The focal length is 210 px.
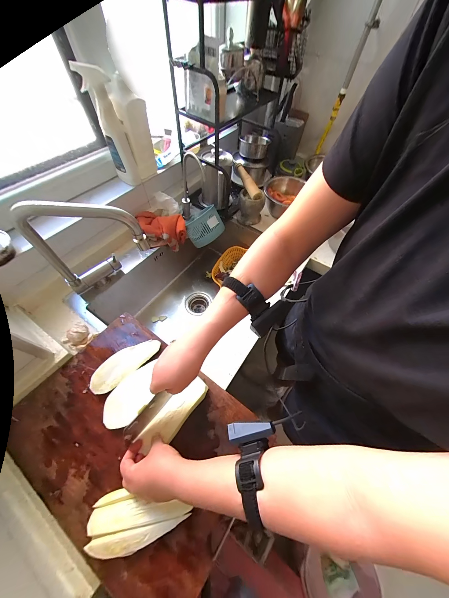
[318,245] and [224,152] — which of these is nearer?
[318,245]

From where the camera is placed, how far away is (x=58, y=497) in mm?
380

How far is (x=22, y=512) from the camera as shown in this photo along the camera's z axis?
0.351 m

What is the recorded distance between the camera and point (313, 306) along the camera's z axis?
0.332 m

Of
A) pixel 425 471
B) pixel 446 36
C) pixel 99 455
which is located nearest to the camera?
pixel 446 36

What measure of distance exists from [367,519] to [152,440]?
367mm

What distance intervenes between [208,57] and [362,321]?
696mm

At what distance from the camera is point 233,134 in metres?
0.933

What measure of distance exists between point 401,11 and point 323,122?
1.297ft

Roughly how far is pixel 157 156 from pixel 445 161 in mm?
809

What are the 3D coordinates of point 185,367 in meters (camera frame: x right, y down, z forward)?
(-0.065, 0.113, 0.343)

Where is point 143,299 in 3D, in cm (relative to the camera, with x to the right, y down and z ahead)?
(-31.6, 0.3, 80.7)

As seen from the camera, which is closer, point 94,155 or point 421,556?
point 421,556

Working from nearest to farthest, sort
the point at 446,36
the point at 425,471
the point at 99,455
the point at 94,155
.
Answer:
the point at 446,36
the point at 425,471
the point at 99,455
the point at 94,155

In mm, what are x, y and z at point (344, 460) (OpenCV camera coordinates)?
(131, 175, 224)

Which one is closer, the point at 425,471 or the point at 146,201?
the point at 425,471

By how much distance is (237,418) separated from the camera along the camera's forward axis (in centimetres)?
45.8

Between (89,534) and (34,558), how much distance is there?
0.071 metres

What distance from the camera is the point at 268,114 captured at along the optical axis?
0.901 metres

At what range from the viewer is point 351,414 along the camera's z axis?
344 millimetres

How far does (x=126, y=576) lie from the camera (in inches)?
13.46

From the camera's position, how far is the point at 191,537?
14.50 inches

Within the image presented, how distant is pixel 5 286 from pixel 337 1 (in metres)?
1.363
